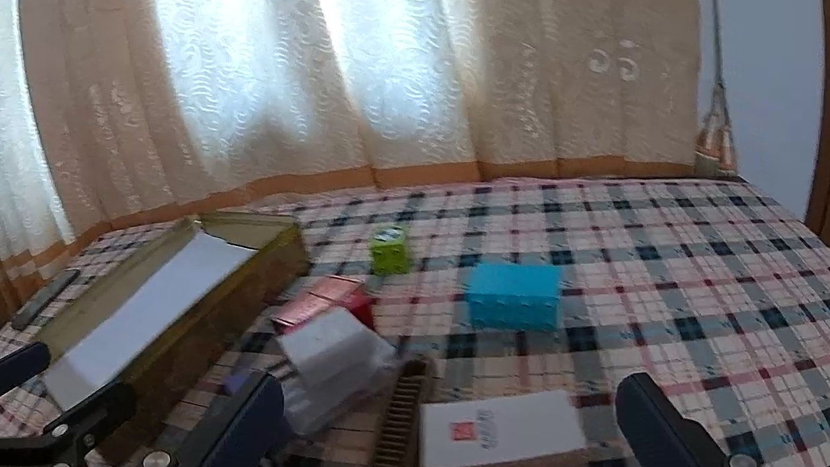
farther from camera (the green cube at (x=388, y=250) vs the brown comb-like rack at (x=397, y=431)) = green cube
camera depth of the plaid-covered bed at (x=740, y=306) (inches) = 10.2
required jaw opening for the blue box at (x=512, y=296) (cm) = 6.5
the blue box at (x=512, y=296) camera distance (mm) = 267
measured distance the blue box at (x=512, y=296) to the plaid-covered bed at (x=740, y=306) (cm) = 19.0
